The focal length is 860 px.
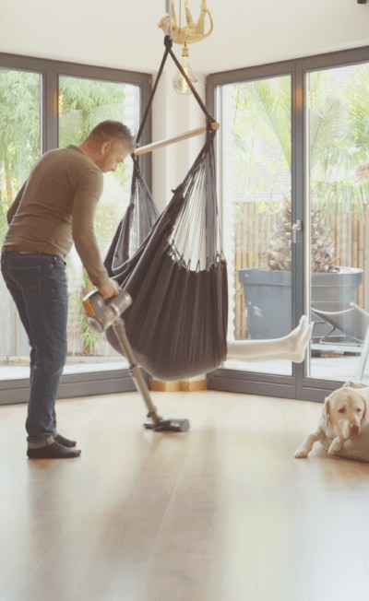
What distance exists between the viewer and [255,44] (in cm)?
477

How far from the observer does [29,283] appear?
10.5 ft

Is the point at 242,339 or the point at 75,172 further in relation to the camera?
the point at 242,339

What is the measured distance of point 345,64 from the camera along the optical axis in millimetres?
4559

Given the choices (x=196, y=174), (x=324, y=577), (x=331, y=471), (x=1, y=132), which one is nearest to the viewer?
(x=324, y=577)

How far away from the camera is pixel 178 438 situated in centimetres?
373

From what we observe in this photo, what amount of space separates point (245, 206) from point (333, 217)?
57cm

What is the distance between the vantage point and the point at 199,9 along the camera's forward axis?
4.73 metres

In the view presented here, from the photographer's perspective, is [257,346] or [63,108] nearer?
[257,346]

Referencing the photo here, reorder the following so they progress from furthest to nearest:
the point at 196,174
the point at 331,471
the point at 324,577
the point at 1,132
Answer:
1. the point at 1,132
2. the point at 196,174
3. the point at 331,471
4. the point at 324,577

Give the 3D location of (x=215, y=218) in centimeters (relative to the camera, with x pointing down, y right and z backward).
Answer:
(-37, 14, -389)

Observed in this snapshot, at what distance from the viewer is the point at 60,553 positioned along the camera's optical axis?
218 centimetres

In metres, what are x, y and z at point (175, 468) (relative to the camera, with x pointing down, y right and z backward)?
(0.62, -0.03, -3.17)

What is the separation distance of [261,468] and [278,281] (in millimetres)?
1904

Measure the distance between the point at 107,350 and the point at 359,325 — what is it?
147cm

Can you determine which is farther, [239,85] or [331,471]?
[239,85]

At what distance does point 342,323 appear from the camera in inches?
186

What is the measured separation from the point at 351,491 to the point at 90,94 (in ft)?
9.76

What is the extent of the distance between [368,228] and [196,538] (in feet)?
8.79

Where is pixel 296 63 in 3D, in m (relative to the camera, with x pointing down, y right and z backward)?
(-1.30, 0.61, -4.71)

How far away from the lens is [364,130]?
14.9 feet

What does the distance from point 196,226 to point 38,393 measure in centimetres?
124

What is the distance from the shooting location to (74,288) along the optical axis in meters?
4.94
